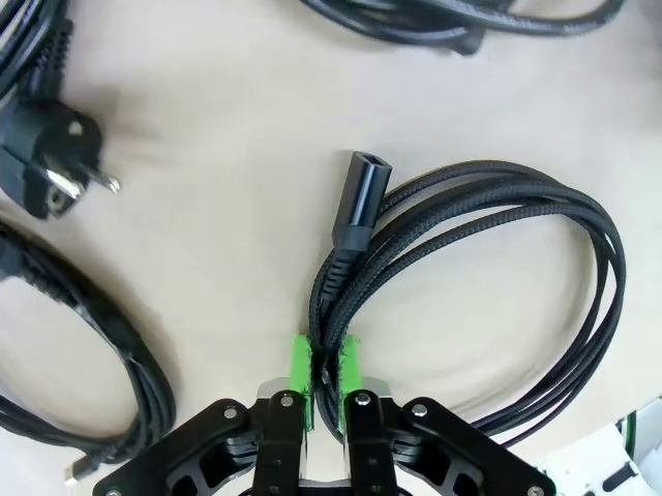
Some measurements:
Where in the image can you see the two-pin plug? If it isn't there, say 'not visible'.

column 52, row 155

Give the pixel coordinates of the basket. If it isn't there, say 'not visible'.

not visible

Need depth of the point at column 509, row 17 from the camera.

8.1 centimeters

